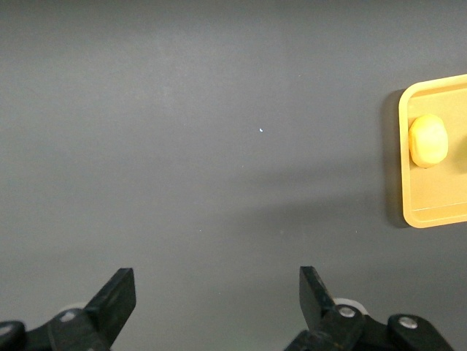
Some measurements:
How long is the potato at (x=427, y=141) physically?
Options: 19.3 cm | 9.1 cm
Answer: 9.1 cm
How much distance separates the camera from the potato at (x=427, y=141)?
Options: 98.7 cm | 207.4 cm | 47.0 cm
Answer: 47.0 cm
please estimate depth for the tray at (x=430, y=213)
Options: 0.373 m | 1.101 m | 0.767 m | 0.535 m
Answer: 0.535 m
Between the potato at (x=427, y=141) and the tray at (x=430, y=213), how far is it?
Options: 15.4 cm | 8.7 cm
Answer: 15.4 cm
